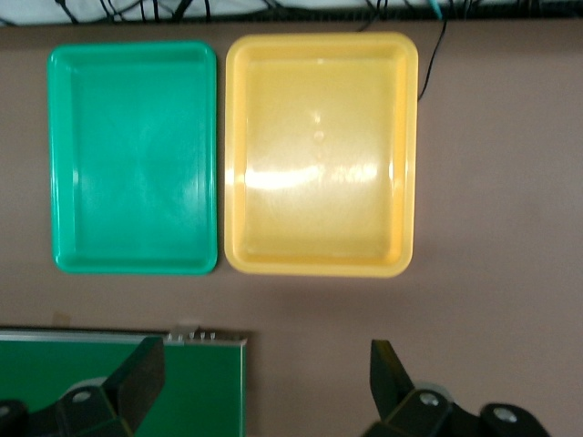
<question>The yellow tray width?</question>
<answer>263 mm</answer>
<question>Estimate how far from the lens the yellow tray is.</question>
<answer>512 mm</answer>
